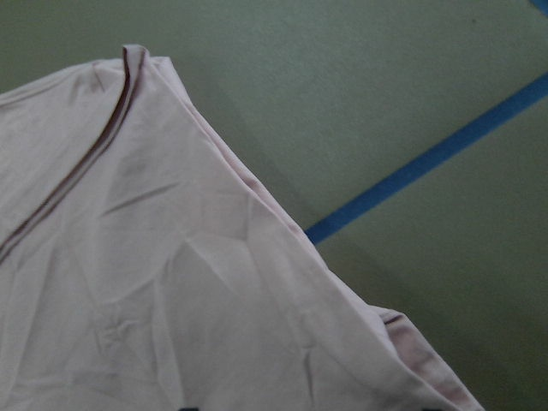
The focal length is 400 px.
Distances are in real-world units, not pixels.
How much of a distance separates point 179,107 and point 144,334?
136 mm

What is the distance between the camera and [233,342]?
0.208 m

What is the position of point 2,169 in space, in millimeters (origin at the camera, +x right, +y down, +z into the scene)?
(-190, -24, 275)

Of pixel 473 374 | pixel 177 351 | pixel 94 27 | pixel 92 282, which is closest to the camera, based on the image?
pixel 473 374

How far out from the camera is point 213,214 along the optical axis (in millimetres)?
224

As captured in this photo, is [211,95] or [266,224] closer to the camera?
[266,224]

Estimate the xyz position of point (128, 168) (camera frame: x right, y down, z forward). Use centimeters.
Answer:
(-9.2, -2.3, 24.8)

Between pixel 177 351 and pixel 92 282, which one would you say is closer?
pixel 177 351

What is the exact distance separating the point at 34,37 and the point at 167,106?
143mm

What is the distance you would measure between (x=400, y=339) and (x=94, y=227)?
0.188 meters

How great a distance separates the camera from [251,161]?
9.09 inches

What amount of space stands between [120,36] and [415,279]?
0.251 meters

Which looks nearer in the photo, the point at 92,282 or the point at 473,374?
the point at 473,374

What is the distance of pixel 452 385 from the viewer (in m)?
0.179

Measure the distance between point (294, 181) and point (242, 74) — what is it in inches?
3.11

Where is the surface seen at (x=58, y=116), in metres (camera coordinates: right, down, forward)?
(-0.150, -0.061, 0.274)

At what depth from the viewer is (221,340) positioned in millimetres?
210

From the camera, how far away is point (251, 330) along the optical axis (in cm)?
20.8

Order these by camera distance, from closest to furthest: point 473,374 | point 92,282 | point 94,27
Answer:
point 473,374 < point 92,282 < point 94,27

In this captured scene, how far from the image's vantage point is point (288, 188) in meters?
0.221

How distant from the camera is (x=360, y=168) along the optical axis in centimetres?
21.5

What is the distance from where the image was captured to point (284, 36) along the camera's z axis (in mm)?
247

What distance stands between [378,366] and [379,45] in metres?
0.174
